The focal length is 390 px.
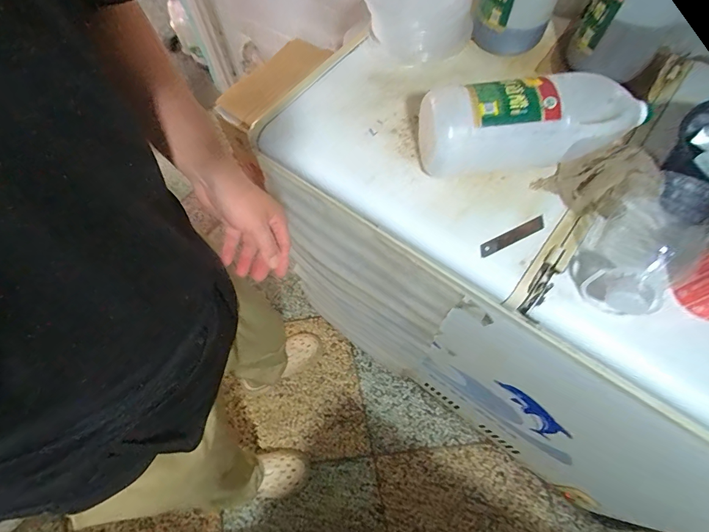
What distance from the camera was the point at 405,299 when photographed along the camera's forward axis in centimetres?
68.6

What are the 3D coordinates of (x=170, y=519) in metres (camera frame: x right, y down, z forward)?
(-0.528, 0.723, 1.099)

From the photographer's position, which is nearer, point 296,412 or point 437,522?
point 437,522

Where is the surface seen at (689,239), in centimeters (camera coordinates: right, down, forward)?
(35.6, -2.9, 43.1)

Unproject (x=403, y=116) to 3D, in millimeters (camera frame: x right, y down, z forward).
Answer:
(78, -245, 627)

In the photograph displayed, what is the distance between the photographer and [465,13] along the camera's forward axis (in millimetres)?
764

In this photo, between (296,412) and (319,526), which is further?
(296,412)

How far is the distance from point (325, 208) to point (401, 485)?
89.4 centimetres

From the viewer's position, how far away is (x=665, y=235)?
442mm

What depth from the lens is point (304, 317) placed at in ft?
4.581

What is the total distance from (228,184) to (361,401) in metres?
0.981

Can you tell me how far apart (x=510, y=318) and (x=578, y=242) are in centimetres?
12.3

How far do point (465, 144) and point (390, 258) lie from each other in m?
0.206

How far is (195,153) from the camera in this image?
0.405 meters

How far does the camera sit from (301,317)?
4.593 ft

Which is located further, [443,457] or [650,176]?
[443,457]

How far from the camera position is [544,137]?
0.439 metres

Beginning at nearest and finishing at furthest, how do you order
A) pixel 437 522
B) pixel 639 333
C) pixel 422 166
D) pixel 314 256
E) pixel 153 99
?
pixel 153 99 < pixel 639 333 < pixel 422 166 < pixel 314 256 < pixel 437 522

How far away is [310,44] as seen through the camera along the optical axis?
1443 millimetres

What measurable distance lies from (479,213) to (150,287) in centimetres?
40.7

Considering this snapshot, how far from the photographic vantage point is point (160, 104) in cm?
38.3

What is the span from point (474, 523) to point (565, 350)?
0.831 m

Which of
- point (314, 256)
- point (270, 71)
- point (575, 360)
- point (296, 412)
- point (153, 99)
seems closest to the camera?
point (153, 99)
